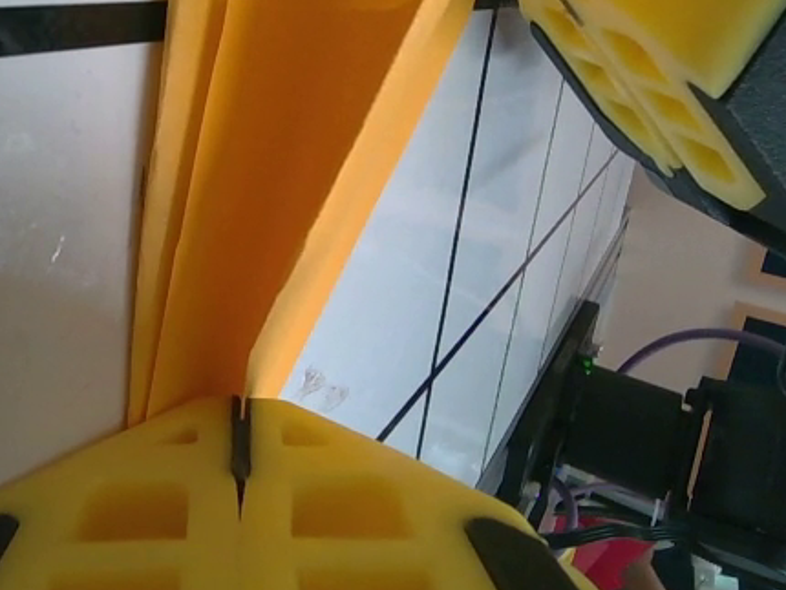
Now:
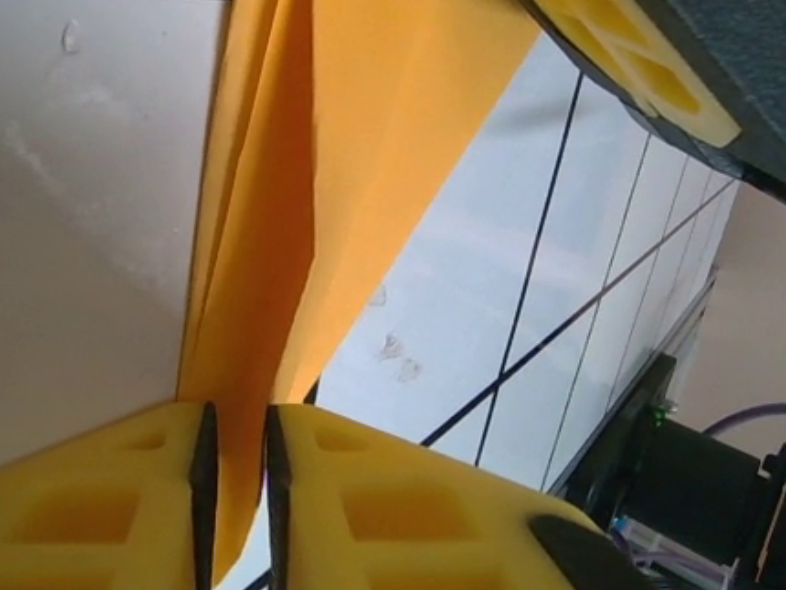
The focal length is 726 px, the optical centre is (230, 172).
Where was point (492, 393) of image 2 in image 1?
[428, 387]
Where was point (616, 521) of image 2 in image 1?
[556, 470]
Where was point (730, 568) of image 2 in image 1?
[662, 502]
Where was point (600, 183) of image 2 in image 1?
[518, 154]
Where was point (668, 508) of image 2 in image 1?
[602, 451]
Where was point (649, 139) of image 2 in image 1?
[561, 101]
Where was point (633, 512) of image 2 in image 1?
[570, 459]
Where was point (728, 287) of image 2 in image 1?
[639, 225]
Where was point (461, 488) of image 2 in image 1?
on the gripper
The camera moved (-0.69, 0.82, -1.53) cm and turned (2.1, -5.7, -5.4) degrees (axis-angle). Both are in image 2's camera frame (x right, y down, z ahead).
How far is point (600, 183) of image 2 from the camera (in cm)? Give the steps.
In image 1: (518, 154)
Lens distortion: small
Corrected for the turn = (518, 154) rotated by (-2.1, 5.7, 5.4) degrees = (605, 212)
Parallax in y = 212 − 183 = 29 px
Pixels from centre = 212 − 172 = 40 px
Depth = (focal length × move down − pixels from centre × move ahead) ÷ parallax = (726 × 0.82 − 40 × (-1.53)) ÷ 29 = (595.32 − (-61.2)) ÷ 29 = 656.52 ÷ 29 = 22.6 cm
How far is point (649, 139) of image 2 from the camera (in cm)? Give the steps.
In image 1: (561, 101)
Lens distortion: small
Corrected for the turn = (561, 101) rotated by (-2.1, 5.7, 5.4) degrees = (656, 161)
Parallax in y = 161 − 139 = 22 px
Pixels from centre = 161 − 172 = -11 px
Depth = (focal length × move down − pixels from centre × move ahead) ÷ parallax = (726 × 0.82 − (-11) × (-1.53)) ÷ 22 = (595.32 − 16.83) ÷ 22 = 578.49 ÷ 22 = 26.3 cm
